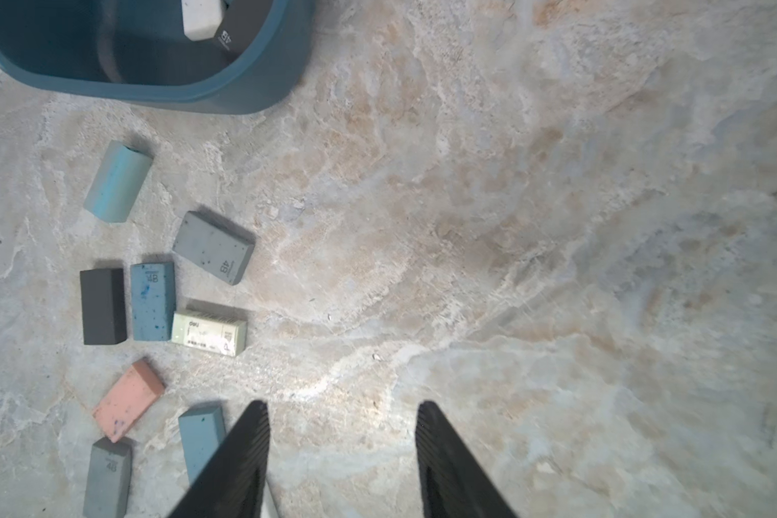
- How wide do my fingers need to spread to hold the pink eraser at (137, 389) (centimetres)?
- 2.5cm
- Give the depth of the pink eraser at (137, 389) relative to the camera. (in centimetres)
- 21.3cm
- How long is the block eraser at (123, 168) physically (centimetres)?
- 4.5cm
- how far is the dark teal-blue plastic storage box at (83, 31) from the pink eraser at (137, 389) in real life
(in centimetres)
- 20.7cm
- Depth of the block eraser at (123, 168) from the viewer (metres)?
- 0.210m
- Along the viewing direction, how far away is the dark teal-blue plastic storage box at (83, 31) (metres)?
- 0.209m
